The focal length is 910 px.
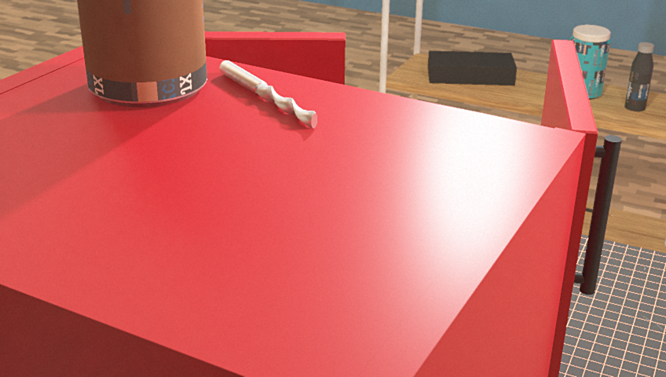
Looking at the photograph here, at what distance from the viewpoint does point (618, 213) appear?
7.004 feet

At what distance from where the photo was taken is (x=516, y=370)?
1.458 ft

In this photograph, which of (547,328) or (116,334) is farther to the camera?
(547,328)

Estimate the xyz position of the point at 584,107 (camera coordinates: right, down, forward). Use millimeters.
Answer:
(137, -44, 492)

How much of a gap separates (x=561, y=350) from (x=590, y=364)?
0.142 m

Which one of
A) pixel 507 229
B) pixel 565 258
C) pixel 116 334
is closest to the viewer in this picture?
pixel 116 334

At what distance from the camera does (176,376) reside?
1.016ft

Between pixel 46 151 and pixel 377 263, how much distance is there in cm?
18.3

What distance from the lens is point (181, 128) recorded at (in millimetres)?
463

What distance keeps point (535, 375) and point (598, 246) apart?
0.516ft

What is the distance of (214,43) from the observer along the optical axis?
1.939ft

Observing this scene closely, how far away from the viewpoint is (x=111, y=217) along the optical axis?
0.382 meters

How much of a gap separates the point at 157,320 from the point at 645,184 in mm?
2163

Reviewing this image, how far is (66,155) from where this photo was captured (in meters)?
0.434

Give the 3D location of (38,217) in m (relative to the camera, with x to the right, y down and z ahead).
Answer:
(-0.124, 0.012, 0.381)

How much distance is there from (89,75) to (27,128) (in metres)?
0.048

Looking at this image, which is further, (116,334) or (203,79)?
(203,79)

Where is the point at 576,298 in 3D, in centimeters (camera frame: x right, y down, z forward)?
(19.7, 8.9, 73.3)

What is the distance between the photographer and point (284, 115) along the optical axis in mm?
479

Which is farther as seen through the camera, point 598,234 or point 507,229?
point 598,234

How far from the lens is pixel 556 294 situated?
0.496 meters

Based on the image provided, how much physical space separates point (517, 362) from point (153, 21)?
25.0 centimetres

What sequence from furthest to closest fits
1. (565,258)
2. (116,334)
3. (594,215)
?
(594,215), (565,258), (116,334)
